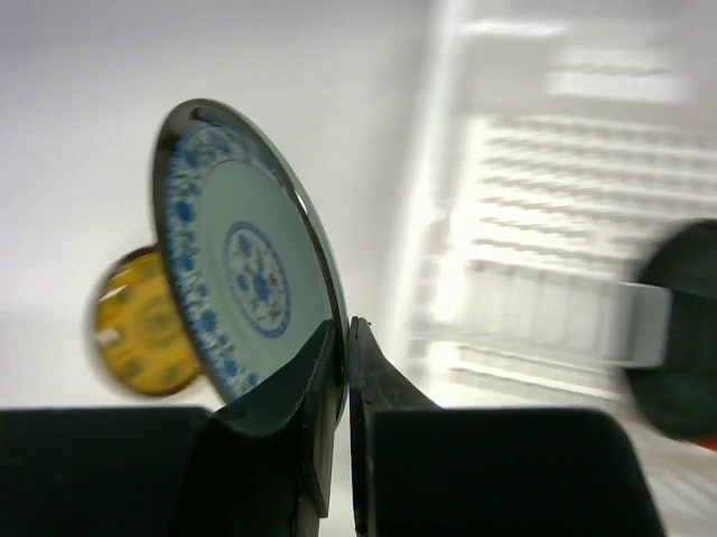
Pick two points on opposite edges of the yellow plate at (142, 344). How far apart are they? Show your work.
Real size ≈ 14.2 cm
Edges: (115, 265), (162, 395)
Apparent size = √((162 - 115)² + (395 - 265)²) = 138 px
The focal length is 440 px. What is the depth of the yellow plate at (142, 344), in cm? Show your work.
Depth = focal length · real size / apparent size = 440 · 14.2 / 138 = 45.3 cm
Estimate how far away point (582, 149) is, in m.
0.390
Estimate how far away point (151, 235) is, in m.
0.473
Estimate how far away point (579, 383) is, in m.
0.366
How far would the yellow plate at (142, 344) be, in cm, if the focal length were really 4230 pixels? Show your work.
Depth = focal length · real size / apparent size = 4230 · 14.2 / 138 = 435.3 cm
